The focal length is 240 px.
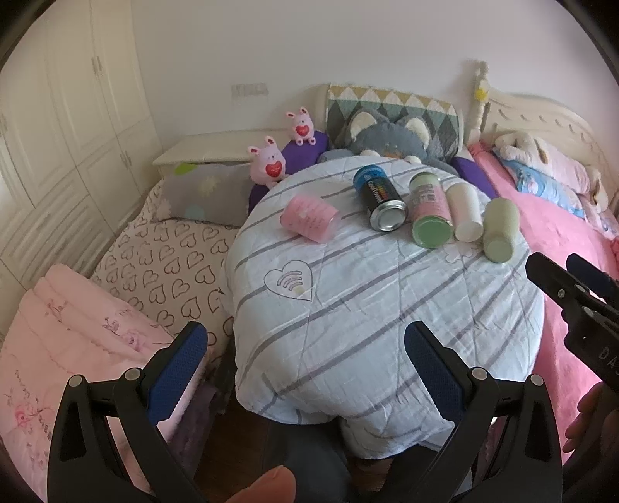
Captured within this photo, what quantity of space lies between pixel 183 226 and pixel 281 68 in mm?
1001

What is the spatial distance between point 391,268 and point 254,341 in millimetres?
202

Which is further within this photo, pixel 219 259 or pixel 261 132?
pixel 261 132

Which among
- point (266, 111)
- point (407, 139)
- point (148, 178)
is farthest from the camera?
point (148, 178)

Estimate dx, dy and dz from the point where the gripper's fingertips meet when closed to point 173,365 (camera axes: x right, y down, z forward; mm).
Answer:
(-49, 6, -58)

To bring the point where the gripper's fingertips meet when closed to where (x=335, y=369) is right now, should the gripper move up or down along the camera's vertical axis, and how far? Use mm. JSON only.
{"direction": "down", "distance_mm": 85}

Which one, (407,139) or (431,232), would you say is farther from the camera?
(407,139)

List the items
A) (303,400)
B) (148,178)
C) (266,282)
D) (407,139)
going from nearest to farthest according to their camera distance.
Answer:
1. (303,400)
2. (266,282)
3. (407,139)
4. (148,178)

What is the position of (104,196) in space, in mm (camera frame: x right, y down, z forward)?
(-1405, -413, 1190)

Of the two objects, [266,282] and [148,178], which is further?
[148,178]

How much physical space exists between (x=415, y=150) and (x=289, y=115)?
0.550 m

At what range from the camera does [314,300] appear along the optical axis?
0.284 meters

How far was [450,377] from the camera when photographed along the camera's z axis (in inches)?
2.49

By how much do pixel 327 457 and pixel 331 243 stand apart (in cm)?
37.3

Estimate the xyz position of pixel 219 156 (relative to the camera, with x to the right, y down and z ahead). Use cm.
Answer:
(-47.0, -54.2, 116.4)

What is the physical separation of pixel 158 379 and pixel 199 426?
693 millimetres

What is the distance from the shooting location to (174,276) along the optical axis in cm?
85.7

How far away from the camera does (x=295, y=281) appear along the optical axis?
12.01 inches

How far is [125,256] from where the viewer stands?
3.120ft

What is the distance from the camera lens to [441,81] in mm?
822

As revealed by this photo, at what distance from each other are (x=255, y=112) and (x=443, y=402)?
1.564m

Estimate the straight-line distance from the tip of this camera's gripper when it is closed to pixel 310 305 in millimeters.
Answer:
153

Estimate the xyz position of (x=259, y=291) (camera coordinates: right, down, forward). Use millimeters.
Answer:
(-58, 46, 298)

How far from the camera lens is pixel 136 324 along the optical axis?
0.533 m

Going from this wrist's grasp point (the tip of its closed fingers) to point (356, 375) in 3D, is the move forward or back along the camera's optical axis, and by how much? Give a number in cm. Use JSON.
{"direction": "forward", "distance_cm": 9.2}

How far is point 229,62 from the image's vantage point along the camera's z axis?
1.018 meters

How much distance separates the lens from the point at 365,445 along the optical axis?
253 mm
